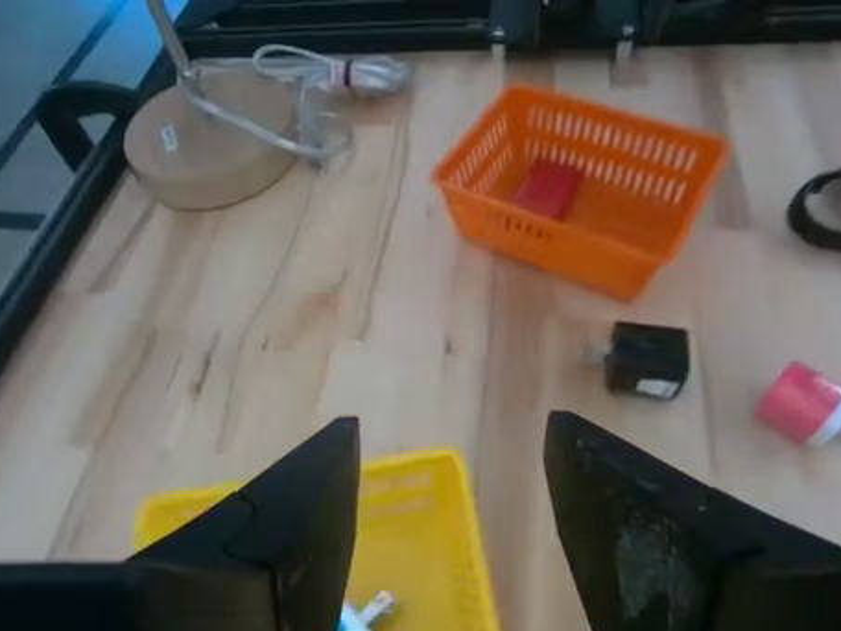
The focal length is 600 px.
**Question:** fingertips to the pink plug, forward component along the approach axis only, in cm? A rough figure will do. Reply in plain English.
**Answer:** For the fingertips to be even with the pink plug, the arm must advance 17 cm.

**Question:** How far left or right of the fingertips is the pink plug, in cm? A rough figure will do. Reply in plain English.
**Answer:** The left-right offset of the pink plug with respect to the end effector is 19 cm to the right.

